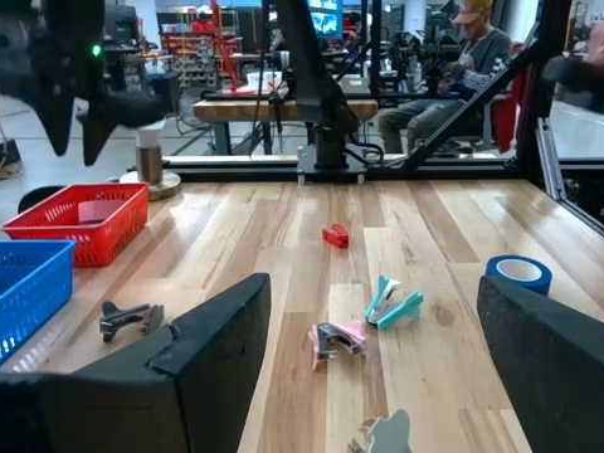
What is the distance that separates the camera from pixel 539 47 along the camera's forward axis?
25.16 inches

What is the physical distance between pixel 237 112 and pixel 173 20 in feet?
8.909

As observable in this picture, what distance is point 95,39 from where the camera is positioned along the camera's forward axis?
1.436 ft

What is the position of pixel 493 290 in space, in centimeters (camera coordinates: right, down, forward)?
(4.7, 1.5, 9.5)

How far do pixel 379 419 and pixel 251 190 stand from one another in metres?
0.513

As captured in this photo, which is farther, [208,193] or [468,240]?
[208,193]

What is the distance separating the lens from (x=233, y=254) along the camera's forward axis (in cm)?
51.0

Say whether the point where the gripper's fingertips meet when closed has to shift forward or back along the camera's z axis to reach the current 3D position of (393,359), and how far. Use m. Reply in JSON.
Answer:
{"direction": "forward", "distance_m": 0.222}

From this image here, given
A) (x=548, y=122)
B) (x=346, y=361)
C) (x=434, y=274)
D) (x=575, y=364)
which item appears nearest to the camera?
(x=575, y=364)

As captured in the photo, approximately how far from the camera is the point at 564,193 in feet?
2.031

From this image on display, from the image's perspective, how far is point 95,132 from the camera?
464 mm

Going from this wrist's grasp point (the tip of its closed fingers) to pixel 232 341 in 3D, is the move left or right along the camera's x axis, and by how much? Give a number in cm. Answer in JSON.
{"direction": "left", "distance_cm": 3.4}

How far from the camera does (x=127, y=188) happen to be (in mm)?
598

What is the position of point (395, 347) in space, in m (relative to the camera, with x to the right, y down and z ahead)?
(0.081, 0.104, 0.343)

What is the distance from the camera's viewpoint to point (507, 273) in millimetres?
397

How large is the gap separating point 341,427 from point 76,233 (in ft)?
1.207

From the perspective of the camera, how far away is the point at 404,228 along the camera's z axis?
0.553m

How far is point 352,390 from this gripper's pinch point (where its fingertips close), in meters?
0.222

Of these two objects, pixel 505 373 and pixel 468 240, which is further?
pixel 468 240

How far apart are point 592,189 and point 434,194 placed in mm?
297

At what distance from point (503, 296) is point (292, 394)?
0.815 feet

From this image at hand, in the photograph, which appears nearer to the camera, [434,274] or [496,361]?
[496,361]

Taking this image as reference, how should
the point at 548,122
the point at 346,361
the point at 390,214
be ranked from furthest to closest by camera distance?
the point at 548,122 → the point at 390,214 → the point at 346,361

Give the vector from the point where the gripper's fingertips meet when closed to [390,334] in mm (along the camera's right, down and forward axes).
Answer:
(59, 76, 250)

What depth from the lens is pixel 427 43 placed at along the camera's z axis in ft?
6.532

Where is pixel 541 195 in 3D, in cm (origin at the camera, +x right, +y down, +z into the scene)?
(39.7, -5.1, 63.9)
